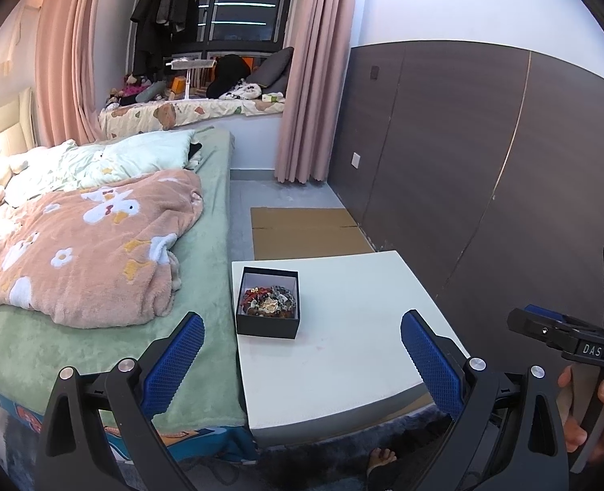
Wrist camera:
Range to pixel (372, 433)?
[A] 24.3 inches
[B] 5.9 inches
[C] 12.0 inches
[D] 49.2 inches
A
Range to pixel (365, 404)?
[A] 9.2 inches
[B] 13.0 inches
B
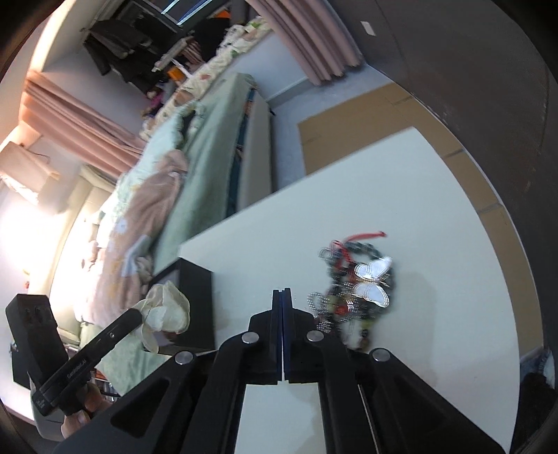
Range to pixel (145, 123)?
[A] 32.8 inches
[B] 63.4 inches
B
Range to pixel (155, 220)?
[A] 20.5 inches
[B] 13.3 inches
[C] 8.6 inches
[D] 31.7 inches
A
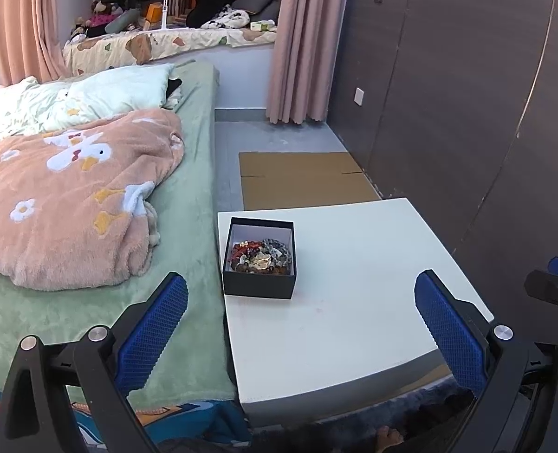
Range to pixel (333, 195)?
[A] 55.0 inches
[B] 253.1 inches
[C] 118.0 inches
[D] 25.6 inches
A
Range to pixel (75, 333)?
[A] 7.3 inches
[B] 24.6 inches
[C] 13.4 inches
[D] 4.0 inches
C
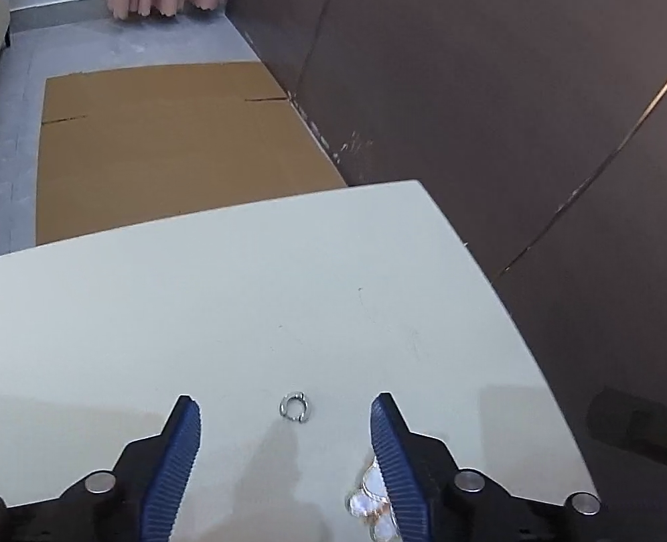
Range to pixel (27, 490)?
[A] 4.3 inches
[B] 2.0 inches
A
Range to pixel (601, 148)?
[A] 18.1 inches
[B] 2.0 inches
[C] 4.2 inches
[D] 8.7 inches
A
